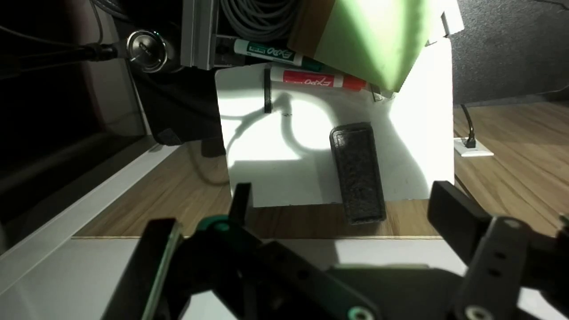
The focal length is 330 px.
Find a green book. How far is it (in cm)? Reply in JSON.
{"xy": [359, 49], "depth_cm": 37.8}
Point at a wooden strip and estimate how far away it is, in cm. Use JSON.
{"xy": [289, 222], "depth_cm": 73.5}
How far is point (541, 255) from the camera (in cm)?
11.1
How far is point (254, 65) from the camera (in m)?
0.439
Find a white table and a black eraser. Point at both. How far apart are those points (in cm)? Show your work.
White table: pixel (284, 182), depth ≈ 46.5 cm
Black eraser: pixel (358, 173), depth ≈ 42.6 cm
Offset in the image plane ≈ 9.7 cm
Depth offset = 46.5 − 42.6 = 3.9 cm
Total distance = √(offset in the image plane² + depth offset²) = √(9.7² + 3.9²) = 10.5 cm
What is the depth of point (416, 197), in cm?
42.3
